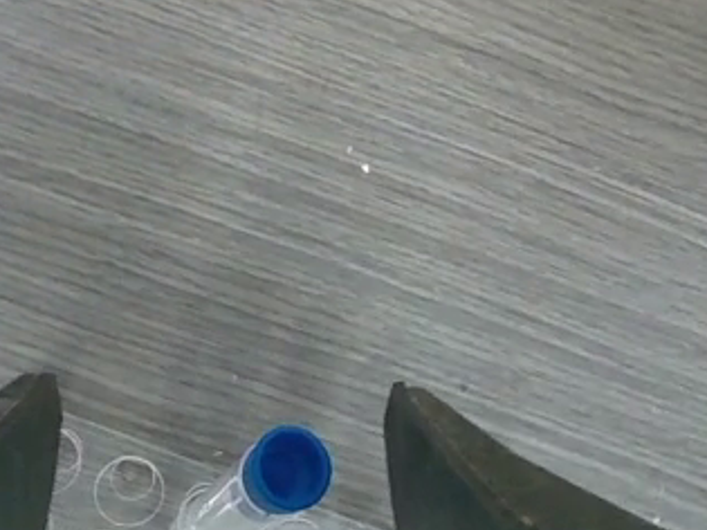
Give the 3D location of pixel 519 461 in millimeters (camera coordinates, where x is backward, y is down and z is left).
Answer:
(-110, 24, -20)

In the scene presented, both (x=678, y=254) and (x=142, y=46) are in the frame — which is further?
(x=678, y=254)

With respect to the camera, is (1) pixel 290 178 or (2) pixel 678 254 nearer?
(1) pixel 290 178

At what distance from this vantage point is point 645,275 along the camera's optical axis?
0.813 feet

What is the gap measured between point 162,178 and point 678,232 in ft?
0.458

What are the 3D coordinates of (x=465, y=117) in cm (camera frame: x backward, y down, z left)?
(-24.2, -3.9, -2.9)

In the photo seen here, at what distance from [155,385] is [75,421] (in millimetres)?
22

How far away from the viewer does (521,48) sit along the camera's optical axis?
0.812 feet

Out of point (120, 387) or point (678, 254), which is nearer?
point (120, 387)

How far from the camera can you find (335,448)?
0.733ft

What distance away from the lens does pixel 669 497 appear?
0.793 feet

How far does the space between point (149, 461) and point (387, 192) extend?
92 millimetres

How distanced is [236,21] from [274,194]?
0.047 meters

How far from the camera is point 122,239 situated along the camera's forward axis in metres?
0.217

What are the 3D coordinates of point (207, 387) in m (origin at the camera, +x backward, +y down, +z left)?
(-0.218, 0.031, 0.037)

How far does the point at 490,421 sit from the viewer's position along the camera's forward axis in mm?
233

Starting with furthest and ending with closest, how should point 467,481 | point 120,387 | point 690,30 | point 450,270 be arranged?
1. point 690,30
2. point 450,270
3. point 120,387
4. point 467,481

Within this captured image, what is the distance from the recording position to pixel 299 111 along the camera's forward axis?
0.760 feet

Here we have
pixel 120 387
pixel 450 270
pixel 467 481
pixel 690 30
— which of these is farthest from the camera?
pixel 690 30

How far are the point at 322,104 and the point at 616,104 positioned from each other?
8.1 cm

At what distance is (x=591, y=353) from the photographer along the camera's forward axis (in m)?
0.242

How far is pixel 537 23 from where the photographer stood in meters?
0.250

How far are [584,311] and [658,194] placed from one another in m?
0.039
